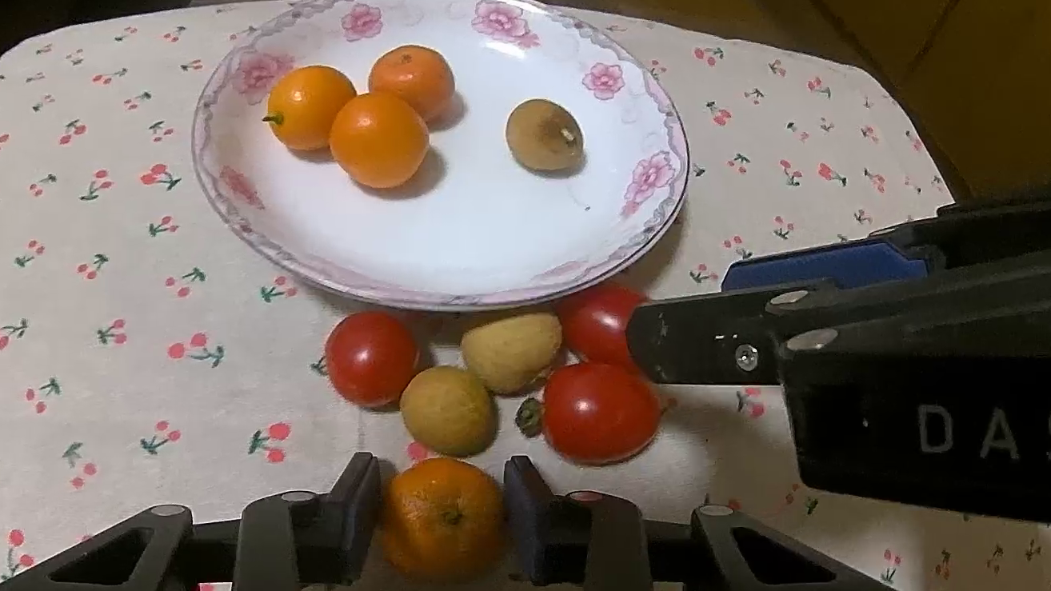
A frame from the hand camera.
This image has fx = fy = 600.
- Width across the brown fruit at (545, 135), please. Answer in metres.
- Around 0.029 m, I'd say.
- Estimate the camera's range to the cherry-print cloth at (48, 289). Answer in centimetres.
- Roughly 19.2 cm from the viewpoint.
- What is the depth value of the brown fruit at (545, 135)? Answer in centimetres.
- Depth: 21.3 cm.
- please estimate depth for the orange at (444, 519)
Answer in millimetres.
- Approximately 140 mm.
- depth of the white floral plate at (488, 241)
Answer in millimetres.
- It's about 211 mm away.
